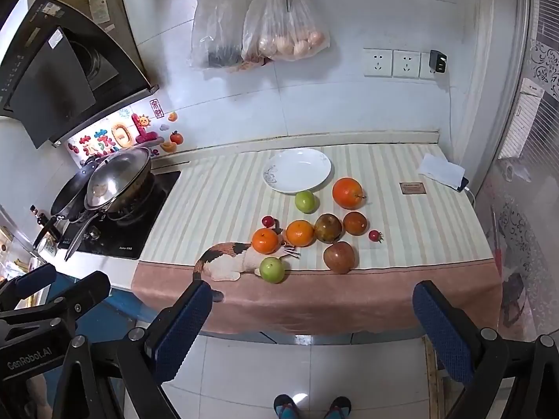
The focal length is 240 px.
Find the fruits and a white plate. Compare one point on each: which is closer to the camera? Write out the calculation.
Fruits: pixel (310, 231), depth ≈ 54.6 cm
White plate: pixel (297, 171), depth ≈ 74.1 cm
Depths: 54.6 < 74.1
Closer: fruits
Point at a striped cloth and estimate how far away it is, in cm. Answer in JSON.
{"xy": [220, 197], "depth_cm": 70.9}
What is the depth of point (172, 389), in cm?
91.6
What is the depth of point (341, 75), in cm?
63.1
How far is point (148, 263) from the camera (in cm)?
57.2
